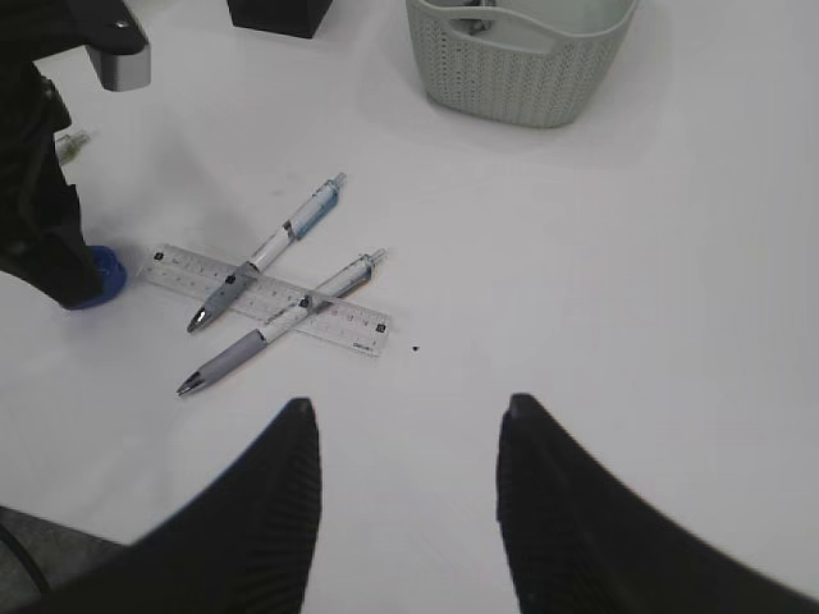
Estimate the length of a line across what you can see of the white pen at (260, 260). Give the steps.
Physical size ≈ 15.2 cm
Opposite edges: (188, 331), (346, 178)
Size in the image = √((346 − 188)² + (331 − 178)²) = 220 px
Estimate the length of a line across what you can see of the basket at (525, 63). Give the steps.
Physical size ≈ 13.2 cm
Opposite edges: (417, 63), (609, 63)
Size in the image = 609 − 417 = 192 px
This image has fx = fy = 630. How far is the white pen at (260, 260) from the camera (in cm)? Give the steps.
Distance = focal length × physical size ÷ size in the image = 630 × 15.2 ÷ 220 = 43.5 cm
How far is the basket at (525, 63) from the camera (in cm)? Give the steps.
Distance = focal length × physical size ÷ size in the image = 630 × 13.2 ÷ 192 = 43.3 cm
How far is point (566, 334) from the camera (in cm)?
38.1
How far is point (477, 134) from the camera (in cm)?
47.0
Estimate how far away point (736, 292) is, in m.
0.395
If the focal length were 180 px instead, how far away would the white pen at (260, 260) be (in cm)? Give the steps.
Distance = focal length × physical size ÷ size in the image = 180 × 15.2 ÷ 220 = 12.4 cm
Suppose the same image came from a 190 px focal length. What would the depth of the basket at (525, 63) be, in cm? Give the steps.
Distance = focal length × physical size ÷ size in the image = 190 × 13.2 ÷ 192 = 13.1 cm
